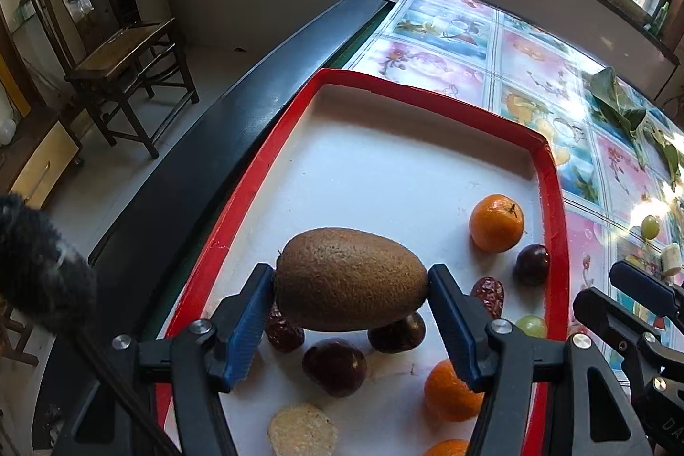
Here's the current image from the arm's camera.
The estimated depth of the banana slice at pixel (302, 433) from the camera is 9.6 cm.
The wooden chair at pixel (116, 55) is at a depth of 76.7 cm.
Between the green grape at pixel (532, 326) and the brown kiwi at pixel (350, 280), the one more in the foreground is the brown kiwi.
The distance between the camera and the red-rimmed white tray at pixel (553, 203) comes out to 17.7 cm.
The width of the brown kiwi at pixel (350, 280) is 3.8 cm.
